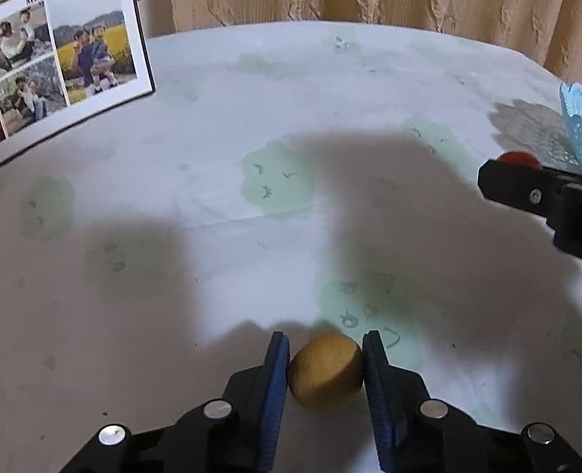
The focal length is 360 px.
Query: If you measured from the camera, how much farther would the surface at [558, 47] be than the surface at [394, 179]? Answer in centimeters.
Result: 45.1
Query: If you measured from the camera, how much farther would the surface at [319, 38] be than the surface at [367, 438]? Answer in centimeters.
Result: 26.7
Query: If you measured from the camera, how much farther would the surface at [190, 79] be than the surface at [153, 437]? Answer in centimeters.
Result: 23.9
Query: Check whether the distance from the camera to the surface at [138, 320] is below 10 cm. Reply YES or NO.
Result: NO.
Query: Please estimate how far the surface at [190, 79] lies from the surface at [153, 437]. Answer in centimeters.
Result: 31.9
